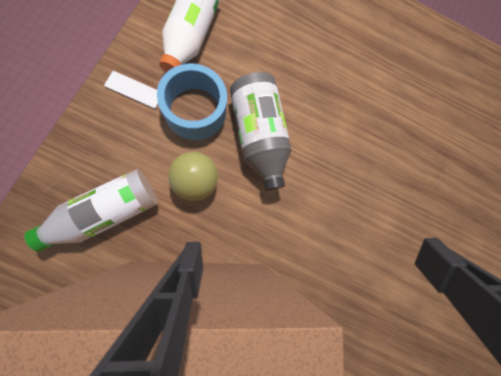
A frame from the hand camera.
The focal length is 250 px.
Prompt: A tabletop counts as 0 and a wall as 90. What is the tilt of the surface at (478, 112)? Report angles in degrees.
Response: 0 deg.

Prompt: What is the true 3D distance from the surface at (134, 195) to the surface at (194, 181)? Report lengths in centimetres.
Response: 7.6 centimetres.

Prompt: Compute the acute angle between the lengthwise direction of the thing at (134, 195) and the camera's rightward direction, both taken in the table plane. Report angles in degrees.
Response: 29 deg.

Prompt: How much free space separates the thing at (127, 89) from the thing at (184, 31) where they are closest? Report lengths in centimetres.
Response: 3.0 centimetres.

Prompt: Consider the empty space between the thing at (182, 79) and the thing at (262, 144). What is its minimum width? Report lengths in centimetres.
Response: 0.7 centimetres.

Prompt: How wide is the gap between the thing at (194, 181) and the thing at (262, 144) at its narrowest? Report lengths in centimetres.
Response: 4.1 centimetres.

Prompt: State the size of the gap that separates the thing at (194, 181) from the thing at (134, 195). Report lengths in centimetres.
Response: 2.8 centimetres.

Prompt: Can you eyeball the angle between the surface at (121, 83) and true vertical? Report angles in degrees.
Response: 90 deg.

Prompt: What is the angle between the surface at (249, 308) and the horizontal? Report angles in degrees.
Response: 90 deg.

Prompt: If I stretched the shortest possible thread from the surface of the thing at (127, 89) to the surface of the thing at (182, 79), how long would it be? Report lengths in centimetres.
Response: 0.7 centimetres.

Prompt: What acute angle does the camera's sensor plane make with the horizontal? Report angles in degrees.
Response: 12 deg.

